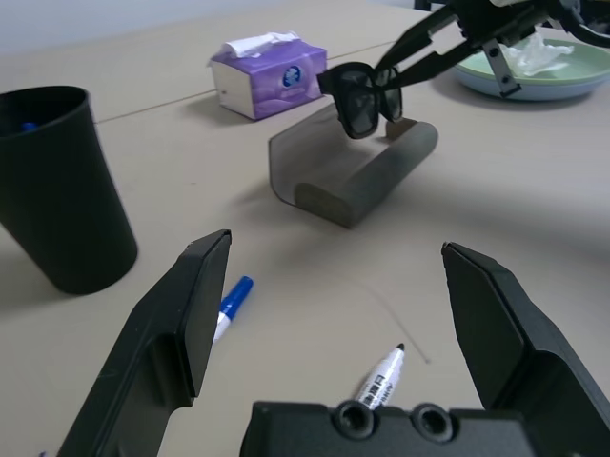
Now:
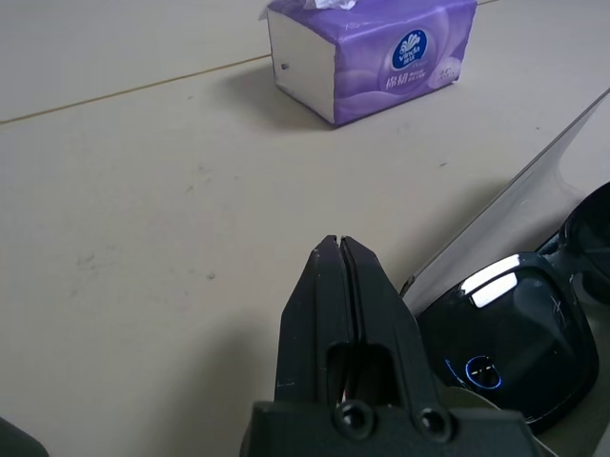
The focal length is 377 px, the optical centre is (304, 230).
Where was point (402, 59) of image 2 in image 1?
[288, 81]
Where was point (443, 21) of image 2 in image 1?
[308, 61]
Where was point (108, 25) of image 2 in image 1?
[97, 80]
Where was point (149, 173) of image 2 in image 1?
[150, 150]
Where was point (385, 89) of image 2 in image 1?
[281, 98]
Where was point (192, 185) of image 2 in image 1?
[176, 152]
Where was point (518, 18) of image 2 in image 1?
[371, 60]
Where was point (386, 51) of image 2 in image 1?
[278, 77]
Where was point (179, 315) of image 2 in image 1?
[180, 198]
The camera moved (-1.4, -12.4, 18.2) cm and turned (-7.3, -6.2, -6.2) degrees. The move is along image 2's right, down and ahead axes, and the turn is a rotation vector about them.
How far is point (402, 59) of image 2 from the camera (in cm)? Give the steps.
In image 1: (288, 81)
Lens distortion: small
With the camera's turn undone = (288, 81) rotated by (7.3, 6.2, 6.2) degrees = (349, 23)
Shift in x = 349 − 402 = -53 px
Pixels from centre = 349 − 304 = 45 px
Depth = (focal length × move right − pixels from centre × move ahead) ÷ shift = (377 × (-1.4) − 45 × 18.2) ÷ (-53) = (-527.8 − 819) ÷ (-53) = -1346.8 ÷ (-53) = 25.4 cm
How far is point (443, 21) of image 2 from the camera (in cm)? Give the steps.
In image 1: (308, 61)
Lens distortion: small
With the camera's turn undone = (308, 61) rotated by (7.3, 6.2, 6.2) degrees = (373, 1)
Shift in x = 373 − 443 = -70 px
Pixels from centre = 373 − 304 = 69 px
Depth = (focal length × move right − pixels from centre × move ahead) ÷ shift = (377 × (-1.4) − 69 × 18.2) ÷ (-70) = (-527.8 − 1255.8) ÷ (-70) = -1783.6 ÷ (-70) = 25.5 cm
